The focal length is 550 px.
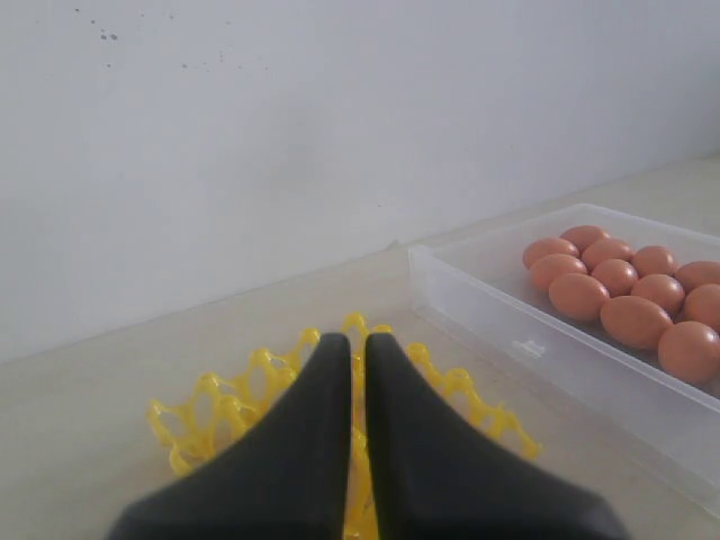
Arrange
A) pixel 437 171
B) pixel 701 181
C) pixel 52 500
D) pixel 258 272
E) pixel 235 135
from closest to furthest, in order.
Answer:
pixel 52 500 → pixel 235 135 → pixel 258 272 → pixel 437 171 → pixel 701 181

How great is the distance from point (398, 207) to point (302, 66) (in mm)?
192

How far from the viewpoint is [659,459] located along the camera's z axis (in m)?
0.30

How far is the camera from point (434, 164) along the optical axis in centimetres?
62.1

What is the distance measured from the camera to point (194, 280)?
1.691ft

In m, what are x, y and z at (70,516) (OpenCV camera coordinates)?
(-0.158, 0.150, 0.308)

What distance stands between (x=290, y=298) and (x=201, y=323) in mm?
86

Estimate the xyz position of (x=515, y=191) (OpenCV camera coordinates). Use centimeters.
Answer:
(20.0, -6.7, 70.1)

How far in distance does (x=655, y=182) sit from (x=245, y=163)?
0.59 metres

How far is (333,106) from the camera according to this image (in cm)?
52.7

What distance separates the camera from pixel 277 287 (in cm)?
56.1

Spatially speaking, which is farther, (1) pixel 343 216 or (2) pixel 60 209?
(1) pixel 343 216

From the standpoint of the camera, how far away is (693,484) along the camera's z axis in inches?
11.20

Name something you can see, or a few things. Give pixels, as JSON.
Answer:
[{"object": "yellow tray", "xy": [242, 394]}, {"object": "brown eggs", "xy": [631, 295]}]

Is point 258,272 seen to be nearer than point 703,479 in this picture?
No

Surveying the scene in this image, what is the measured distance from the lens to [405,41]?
0.55m

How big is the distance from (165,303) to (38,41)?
9.24 inches

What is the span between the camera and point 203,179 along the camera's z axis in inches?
19.02
